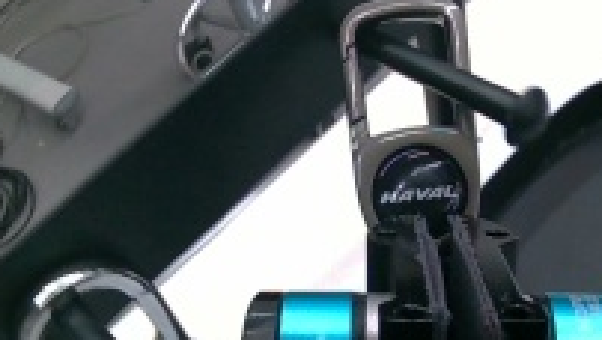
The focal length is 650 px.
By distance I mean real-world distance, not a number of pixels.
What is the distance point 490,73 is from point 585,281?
150 mm

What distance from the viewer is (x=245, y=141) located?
0.370 ft

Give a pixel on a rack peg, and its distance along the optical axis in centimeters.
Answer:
(454,82), 8.3 centimeters

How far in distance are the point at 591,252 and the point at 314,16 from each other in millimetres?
204

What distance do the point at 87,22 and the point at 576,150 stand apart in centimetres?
153.0

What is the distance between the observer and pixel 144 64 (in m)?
1.490

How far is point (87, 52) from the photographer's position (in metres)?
1.577

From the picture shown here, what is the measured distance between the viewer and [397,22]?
115 mm

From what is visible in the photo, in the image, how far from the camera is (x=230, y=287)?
1.103 feet

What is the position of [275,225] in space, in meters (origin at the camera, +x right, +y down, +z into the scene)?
(-0.013, 0.030, 0.351)

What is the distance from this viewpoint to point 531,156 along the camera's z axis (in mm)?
280

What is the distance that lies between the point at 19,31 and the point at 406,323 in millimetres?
1809

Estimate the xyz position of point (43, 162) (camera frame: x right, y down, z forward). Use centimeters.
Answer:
(-52.5, -1.0, 140.7)

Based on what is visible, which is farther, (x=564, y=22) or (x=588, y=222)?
(x=564, y=22)

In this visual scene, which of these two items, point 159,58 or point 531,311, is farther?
point 159,58

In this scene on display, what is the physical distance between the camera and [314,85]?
0.386ft

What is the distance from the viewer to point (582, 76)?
13.08 inches
